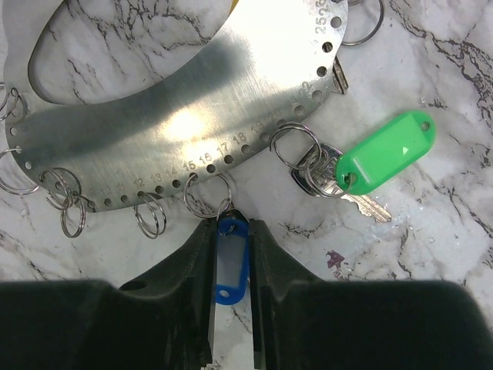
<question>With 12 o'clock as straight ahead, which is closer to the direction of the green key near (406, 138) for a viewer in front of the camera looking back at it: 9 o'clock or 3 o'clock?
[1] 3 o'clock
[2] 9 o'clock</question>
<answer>[2]</answer>
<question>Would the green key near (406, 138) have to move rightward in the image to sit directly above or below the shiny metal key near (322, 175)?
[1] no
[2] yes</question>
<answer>[1]</answer>
